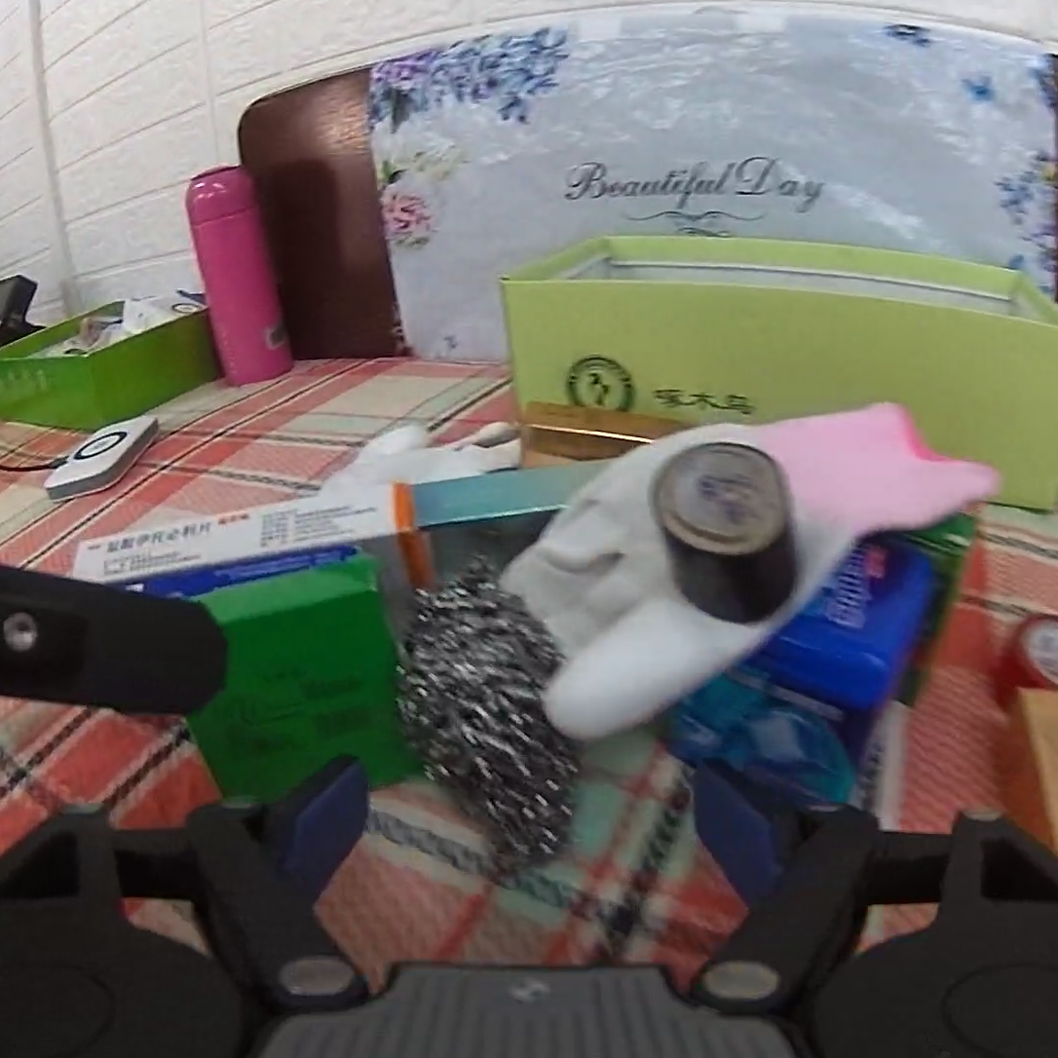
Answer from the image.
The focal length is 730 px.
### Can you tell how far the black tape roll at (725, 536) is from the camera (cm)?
Somewhere near 14.4 cm.

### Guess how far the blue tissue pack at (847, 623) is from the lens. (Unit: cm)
Its depth is about 14.8 cm.

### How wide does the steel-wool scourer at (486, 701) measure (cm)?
The steel-wool scourer at (486, 701): about 3.5 cm.

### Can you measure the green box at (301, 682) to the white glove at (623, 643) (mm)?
Around 81 mm, point to point.

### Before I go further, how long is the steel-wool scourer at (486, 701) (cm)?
Approximately 7.0 cm.

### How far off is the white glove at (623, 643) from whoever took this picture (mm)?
Maybe 159 mm.

